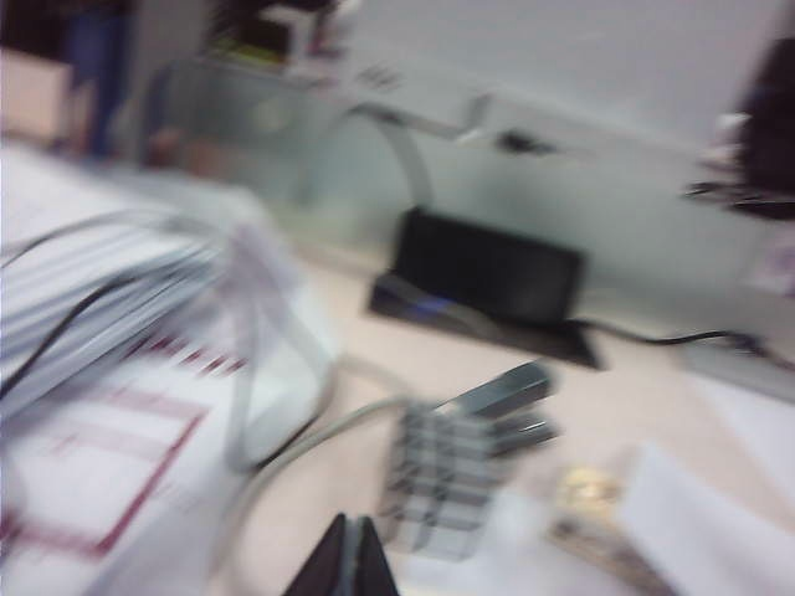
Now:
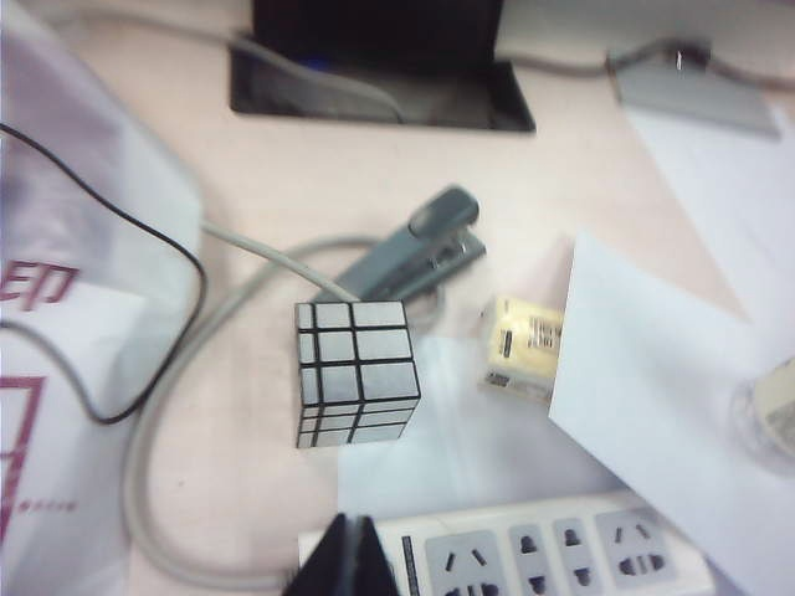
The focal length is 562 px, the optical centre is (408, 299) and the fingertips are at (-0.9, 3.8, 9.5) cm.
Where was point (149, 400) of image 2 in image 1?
[265, 468]
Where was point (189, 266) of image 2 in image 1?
[316, 384]
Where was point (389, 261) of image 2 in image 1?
[477, 403]
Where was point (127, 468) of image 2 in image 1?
[232, 511]
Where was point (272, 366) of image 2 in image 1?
[361, 479]
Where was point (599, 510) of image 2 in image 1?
out of view
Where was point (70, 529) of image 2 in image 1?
[180, 530]
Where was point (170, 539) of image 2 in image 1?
[250, 580]
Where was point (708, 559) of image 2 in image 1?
out of view
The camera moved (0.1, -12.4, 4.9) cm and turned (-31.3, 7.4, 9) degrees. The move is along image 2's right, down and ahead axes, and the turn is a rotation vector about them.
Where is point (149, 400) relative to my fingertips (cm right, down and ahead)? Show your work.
Same point in image 1: (265, 468)
Lens distortion: small
Without the rotation = (265, 468) rotated by (31.3, -7.4, -9) degrees = (192, 181)
Parallax in y = 181 - 400 = -219 px
Pixels from centre = 181 - 299 = -118 px
Depth = (focal length · move down - pixels from centre · move ahead) / parallax = (562 · (-12.4) - (-118) · 4.9) / (-219) = (-6968.8 - (-578.2)) / (-219) = -6390.6 / (-219) = 29.2 cm
Right of the camera ≈ -13.3 cm
Down from the camera ≈ 5.2 cm
Offset = (right, down, depth) - fingertips = (-13.3, 5.2, 29.2) - (-0.9, 3.8, 9.5) = (-12.4, 1.4, 19.7) cm
Between the fingers? no
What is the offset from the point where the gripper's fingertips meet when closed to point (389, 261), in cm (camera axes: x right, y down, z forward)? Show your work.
Same point in image 1: (477, 403)
Lens distortion: small
Without the rotation = (477, 403) rotated by (31.3, -7.4, -9) degrees = (395, 80)
Parallax in y = 80 - 261 = -181 px
Pixels from centre = 80 - 299 = -219 px
Depth = (focal length · move down - pixels from centre · move ahead) / parallax = (562 · (-12.4) - (-219) · 4.9) / (-181) = (-6968.8 - (-1073.1)) / (-181) = -5895.7 / (-181) = 32.6 cm
Right of the camera = (x - centre x) · depth / focal length = (389 - 408) · 32.6 / 562 = -1.1 cm
Down from the camera = (y - centre y) · depth / focal length = (261 - 299) · 32.6 / 562 = -2.2 cm
Offset = (right, down, depth) - fingertips = (-1.1, -2.2, 32.6) - (-0.9, 3.8, 9.5) = (-0.2, -6.0, 23.1) cm
Between the fingers? no
